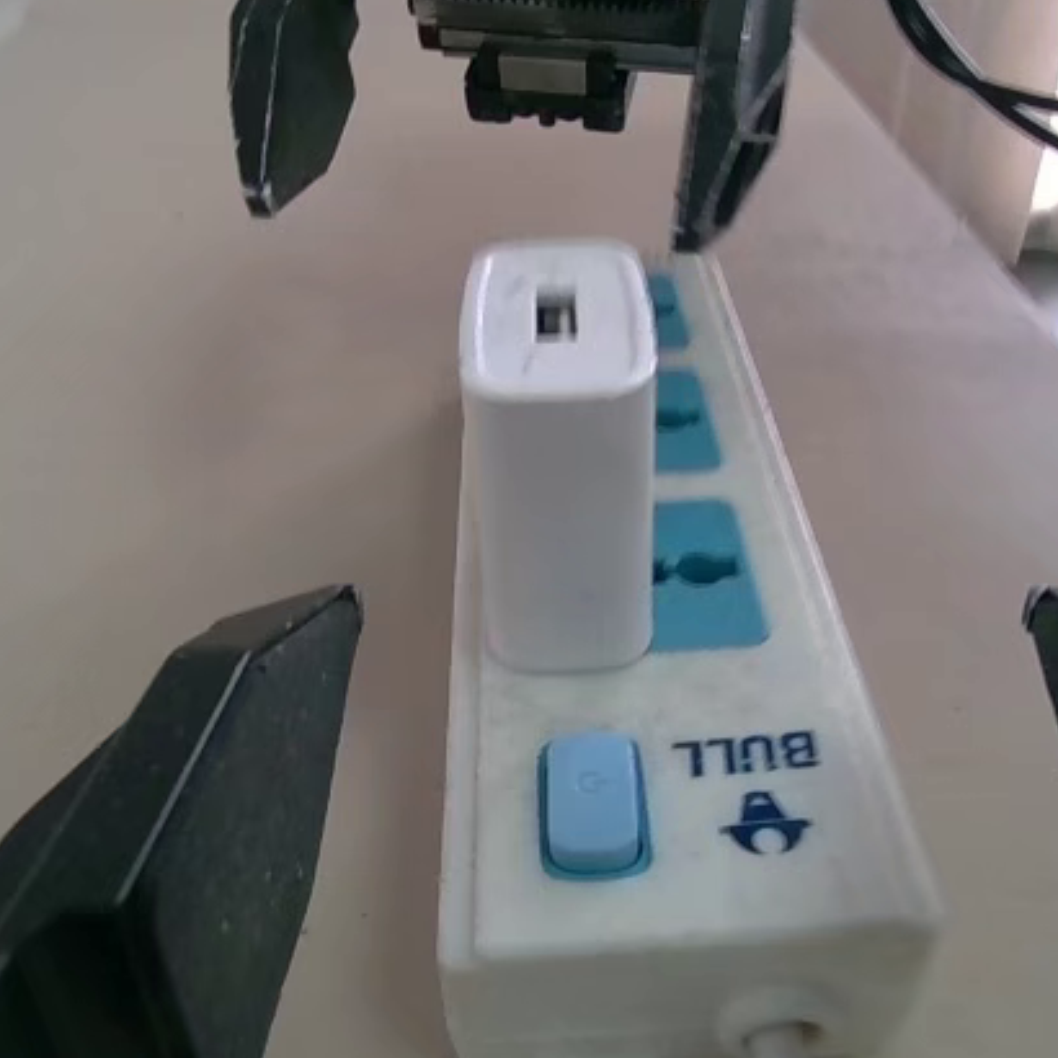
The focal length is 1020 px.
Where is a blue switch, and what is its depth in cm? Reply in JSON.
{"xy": [589, 801], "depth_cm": 11.9}
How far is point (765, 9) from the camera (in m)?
0.154
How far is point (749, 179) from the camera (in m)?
0.162
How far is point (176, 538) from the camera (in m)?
0.205
